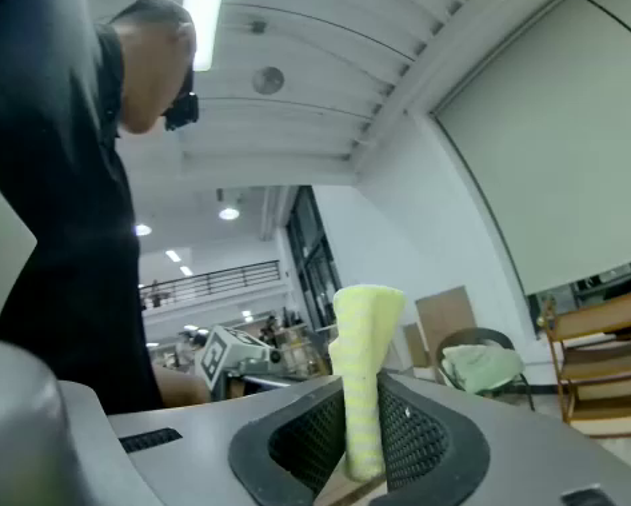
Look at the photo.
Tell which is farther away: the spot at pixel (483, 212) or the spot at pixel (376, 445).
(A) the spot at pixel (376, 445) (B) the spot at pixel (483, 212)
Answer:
(B) the spot at pixel (483, 212)
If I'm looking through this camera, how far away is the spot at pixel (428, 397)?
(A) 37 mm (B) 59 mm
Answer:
(B) 59 mm
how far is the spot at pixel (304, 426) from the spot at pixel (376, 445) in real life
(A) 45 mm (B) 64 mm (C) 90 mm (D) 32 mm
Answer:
(A) 45 mm
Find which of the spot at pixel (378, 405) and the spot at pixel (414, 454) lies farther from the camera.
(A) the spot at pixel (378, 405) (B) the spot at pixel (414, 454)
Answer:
(A) the spot at pixel (378, 405)
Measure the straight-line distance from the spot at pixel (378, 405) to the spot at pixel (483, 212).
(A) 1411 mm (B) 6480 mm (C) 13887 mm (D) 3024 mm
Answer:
(A) 1411 mm
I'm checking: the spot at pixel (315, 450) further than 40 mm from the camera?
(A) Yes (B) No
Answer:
(A) Yes
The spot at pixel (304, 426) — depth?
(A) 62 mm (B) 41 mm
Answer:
(A) 62 mm
